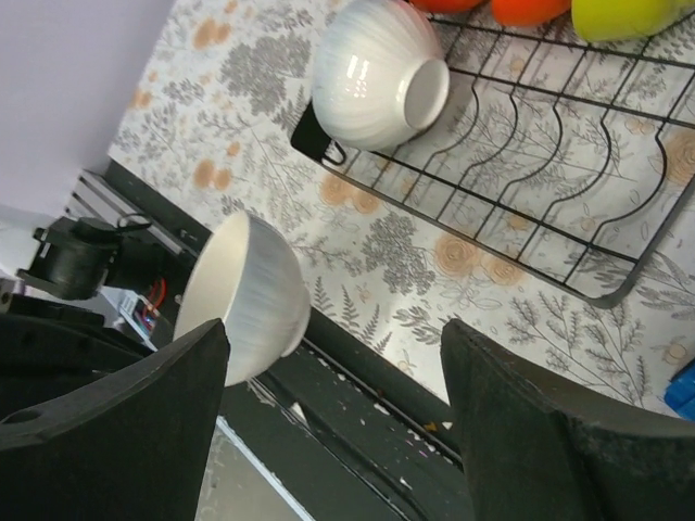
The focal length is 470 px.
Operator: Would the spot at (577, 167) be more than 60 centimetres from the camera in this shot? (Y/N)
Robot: N.
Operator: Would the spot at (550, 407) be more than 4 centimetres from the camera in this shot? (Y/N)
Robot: Y.
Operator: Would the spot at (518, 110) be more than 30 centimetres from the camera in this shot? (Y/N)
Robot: Y.
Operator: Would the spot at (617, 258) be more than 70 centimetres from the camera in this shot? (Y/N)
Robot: N.
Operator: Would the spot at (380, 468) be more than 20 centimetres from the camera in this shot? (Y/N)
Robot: Y.
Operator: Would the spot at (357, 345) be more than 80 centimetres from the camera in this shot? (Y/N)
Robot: N.
